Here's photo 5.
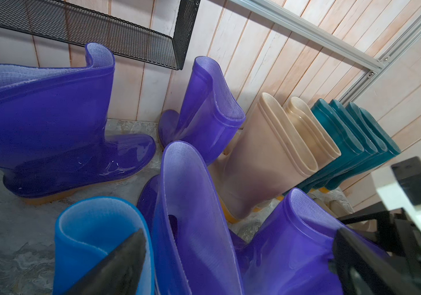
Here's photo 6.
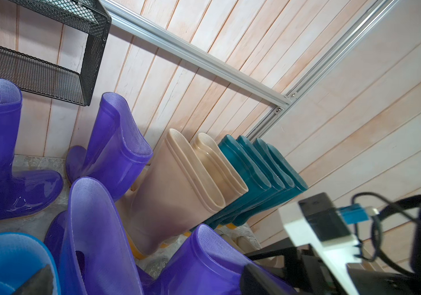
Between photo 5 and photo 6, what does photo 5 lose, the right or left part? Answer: Right
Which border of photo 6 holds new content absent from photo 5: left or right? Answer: Right
